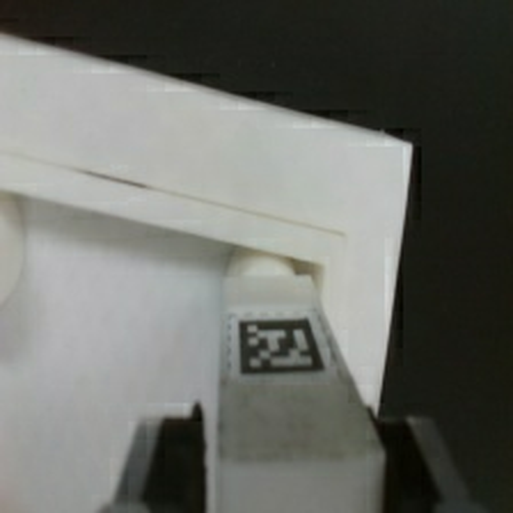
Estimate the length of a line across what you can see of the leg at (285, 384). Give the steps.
True size: about 2.7 cm
Opposite edges: (221, 384), (353, 384)
Size in pixels = 353 - 221 = 132 px
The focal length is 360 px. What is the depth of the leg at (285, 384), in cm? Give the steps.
Depth = focal length * true size / size in pixels = 360 * 2.7 / 132 = 7.4 cm
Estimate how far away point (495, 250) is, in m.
0.162
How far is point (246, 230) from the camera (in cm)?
12.6
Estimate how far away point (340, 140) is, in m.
0.123
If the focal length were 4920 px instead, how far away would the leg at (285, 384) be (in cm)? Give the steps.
Depth = focal length * true size / size in pixels = 4920 * 2.7 / 132 = 100.6 cm
